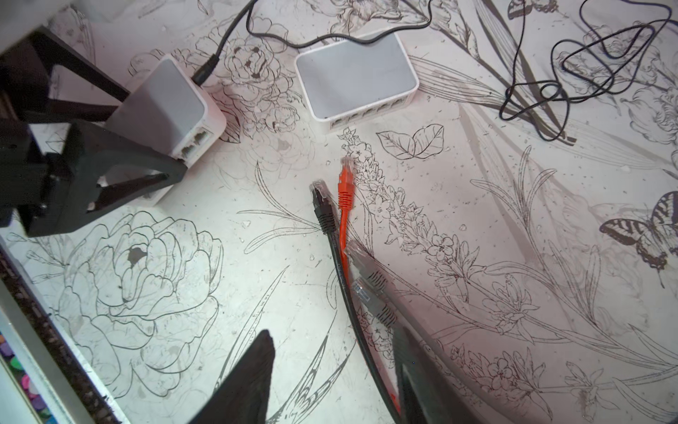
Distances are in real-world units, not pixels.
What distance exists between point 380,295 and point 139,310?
19.4 cm

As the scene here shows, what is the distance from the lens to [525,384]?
18.9 centimetres

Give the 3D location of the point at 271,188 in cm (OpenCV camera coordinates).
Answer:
(-5.5, -1.5, 21.7)

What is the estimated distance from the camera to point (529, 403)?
0.611ft

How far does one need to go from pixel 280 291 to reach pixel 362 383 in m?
0.093

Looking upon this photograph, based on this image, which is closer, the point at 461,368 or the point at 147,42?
the point at 461,368

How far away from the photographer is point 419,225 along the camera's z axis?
8.37 inches

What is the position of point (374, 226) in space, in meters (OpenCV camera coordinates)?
(0.037, 0.017, 0.212)

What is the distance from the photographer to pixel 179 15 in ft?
0.827

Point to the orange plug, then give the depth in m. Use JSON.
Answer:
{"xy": [344, 176], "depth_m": 0.208}

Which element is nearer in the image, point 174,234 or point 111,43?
point 174,234

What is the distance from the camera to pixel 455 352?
192 mm

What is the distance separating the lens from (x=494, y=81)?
24.4 cm

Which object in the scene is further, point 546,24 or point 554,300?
point 546,24

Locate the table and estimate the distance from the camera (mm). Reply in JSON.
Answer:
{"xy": [477, 257], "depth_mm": 208}

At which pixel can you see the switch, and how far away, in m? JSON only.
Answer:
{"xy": [165, 106], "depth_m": 0.188}

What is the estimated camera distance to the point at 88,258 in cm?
20.1

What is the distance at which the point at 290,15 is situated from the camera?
0.837 ft

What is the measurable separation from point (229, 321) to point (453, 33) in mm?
342

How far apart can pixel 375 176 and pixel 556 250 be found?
0.561 feet
